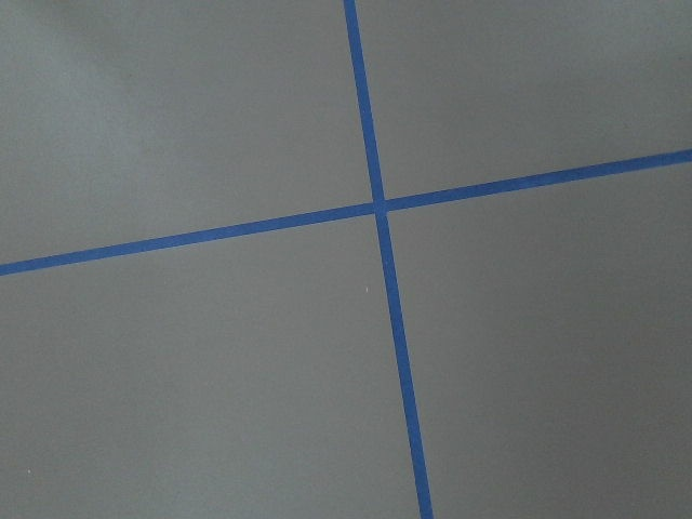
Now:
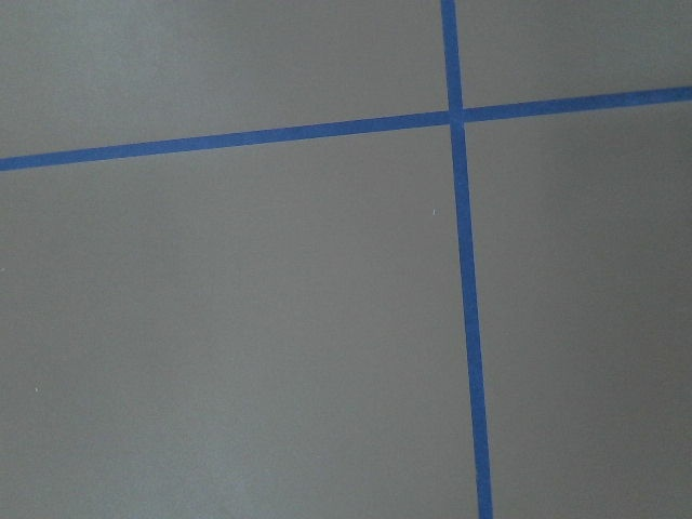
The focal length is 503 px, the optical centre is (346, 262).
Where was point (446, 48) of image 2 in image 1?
[367, 151]
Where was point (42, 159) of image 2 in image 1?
[31, 264]
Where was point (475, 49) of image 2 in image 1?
[391, 150]
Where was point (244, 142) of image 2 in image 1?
[203, 239]
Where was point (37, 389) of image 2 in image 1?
[28, 470]
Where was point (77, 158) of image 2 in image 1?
[60, 261]
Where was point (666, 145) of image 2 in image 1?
[557, 220]
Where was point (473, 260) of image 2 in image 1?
[403, 328]
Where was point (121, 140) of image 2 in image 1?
[98, 243]
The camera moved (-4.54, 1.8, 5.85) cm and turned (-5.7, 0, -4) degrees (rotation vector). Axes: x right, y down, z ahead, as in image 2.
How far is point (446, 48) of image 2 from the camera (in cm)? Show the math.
Match in image 1: (367, 151)
Lens distortion: small
Corrected for the turn = (367, 151) rotated by (5.7, 0, 4) degrees = (377, 99)
Parallax in x = 377 - 446 = -69 px
Pixels from centre = 377 - 346 = 31 px
Depth = (focal length * move right - pixels from centre * move ahead) / parallax = (503 * (-4.54) - 31 * 5.85) / (-69) = (-2283.62 - 181.35) / (-69) = -2464.97 / (-69) = 35.7 cm
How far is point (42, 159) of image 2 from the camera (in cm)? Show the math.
Match in image 1: (31, 264)
Lens distortion: small
Corrected for the turn = (31, 264) rotated by (5.7, 0, 4) degrees = (31, 192)
Parallax in y = 192 - 159 = 33 px
Pixels from centre = 192 - 262 = -70 px
Depth = (focal length * move down - pixels from centre * move ahead) / parallax = (503 * 1.8 - (-70) * 5.85) / 33 = (905.4 - (-409.5)) / 33 = 1314.9 / 33 = 39.8 cm
